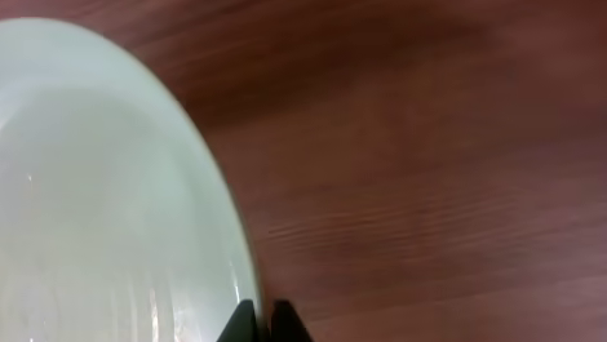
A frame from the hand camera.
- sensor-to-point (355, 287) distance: 23 centimetres
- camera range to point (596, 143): 21 centimetres
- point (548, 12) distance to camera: 19 centimetres
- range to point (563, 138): 21 centimetres
